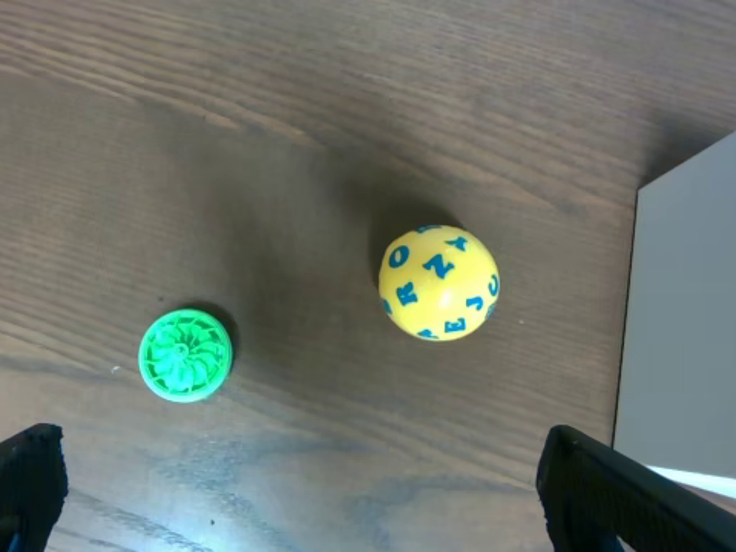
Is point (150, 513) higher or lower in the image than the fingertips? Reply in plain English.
In the image, point (150, 513) appears lower than the fingertips.
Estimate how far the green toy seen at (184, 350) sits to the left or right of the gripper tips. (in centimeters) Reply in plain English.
Lining my fingers up with the green toy seen at (184, 350) takes a sideways move of 6cm to the left.
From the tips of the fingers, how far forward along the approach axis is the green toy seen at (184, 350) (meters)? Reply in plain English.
Only counting the approach direction, the green toy seen at (184, 350) is forward of the fingertip plane by 0.16m.
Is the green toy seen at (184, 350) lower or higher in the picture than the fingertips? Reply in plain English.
The green toy seen at (184, 350) is higher in the picture.
